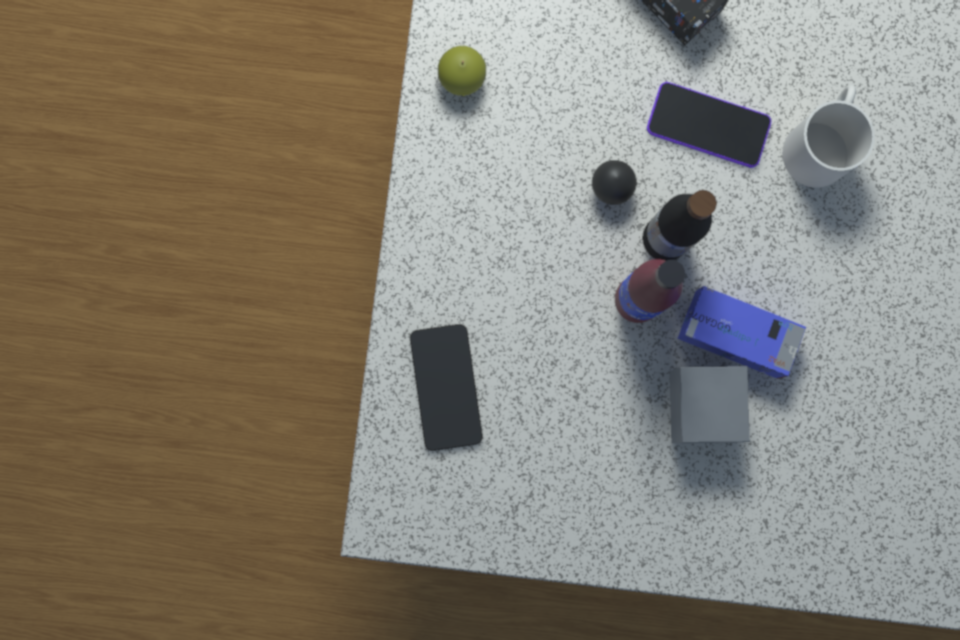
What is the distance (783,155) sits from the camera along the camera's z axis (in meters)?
1.70

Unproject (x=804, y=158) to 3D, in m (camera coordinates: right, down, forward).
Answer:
(0.397, -0.198, 1.631)

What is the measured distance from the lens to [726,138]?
1.70m

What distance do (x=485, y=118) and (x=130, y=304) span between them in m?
0.91

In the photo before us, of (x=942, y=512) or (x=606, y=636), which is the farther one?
(x=606, y=636)

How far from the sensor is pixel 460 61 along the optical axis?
1.65m

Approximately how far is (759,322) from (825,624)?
904 mm

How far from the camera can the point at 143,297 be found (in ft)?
7.65

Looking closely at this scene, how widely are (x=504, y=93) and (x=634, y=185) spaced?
8.19 inches

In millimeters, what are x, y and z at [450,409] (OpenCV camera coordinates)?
(-36, 111, 1647)

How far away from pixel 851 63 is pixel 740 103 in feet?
0.51

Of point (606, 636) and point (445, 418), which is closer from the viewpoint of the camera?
point (445, 418)

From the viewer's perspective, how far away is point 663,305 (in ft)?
5.02

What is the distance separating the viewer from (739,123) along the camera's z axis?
1.70 meters

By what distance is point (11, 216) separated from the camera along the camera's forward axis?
233.8 cm

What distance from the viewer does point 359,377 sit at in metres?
2.33
